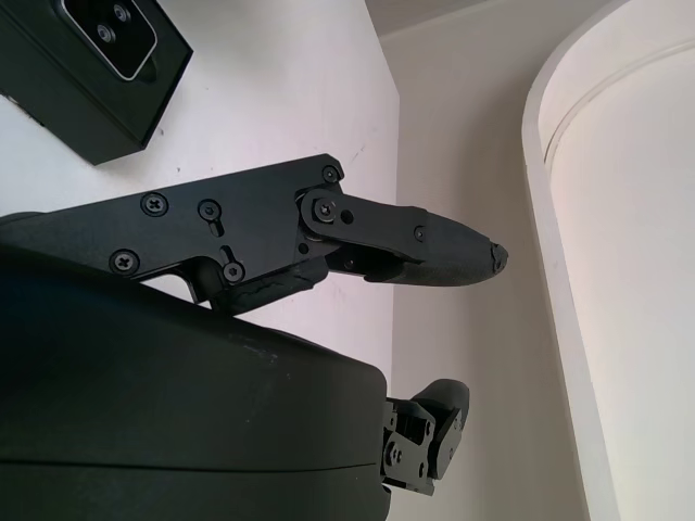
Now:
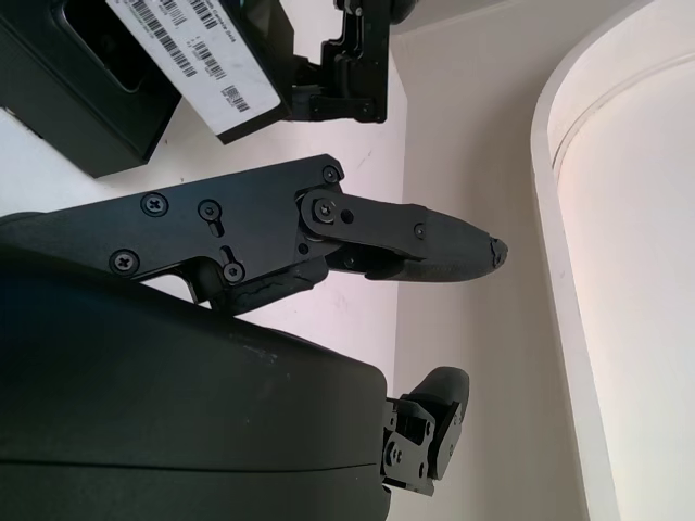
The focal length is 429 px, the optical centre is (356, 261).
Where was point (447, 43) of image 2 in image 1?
[438, 41]
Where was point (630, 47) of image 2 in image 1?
[618, 40]
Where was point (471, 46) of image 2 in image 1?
[462, 42]
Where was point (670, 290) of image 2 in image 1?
[662, 278]
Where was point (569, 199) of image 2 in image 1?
[561, 191]
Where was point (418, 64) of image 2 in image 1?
[410, 62]
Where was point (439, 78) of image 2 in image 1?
[431, 75]
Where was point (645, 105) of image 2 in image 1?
[634, 98]
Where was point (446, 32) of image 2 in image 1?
[437, 29]
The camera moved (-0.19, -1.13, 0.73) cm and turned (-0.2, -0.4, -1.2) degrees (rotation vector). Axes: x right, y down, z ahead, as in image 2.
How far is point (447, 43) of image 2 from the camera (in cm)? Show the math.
In image 1: (438, 41)
Lens distortion: small
With the camera's turn undone = (438, 41) rotated by (0.2, 0.4, 1.2) degrees = (446, 41)
Disparity in y = 41 − 43 = -2 px, too small to triangulate
Estimated depth ≈ 99.7 cm
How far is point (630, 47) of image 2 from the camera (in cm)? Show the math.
In image 1: (618, 40)
Lens distortion: small
With the camera's turn undone = (618, 40) rotated by (0.2, 0.4, 1.2) degrees = (627, 43)
Disparity in y = 43 − 47 = -4 px, too small to triangulate
Estimated depth ≈ 84.7 cm
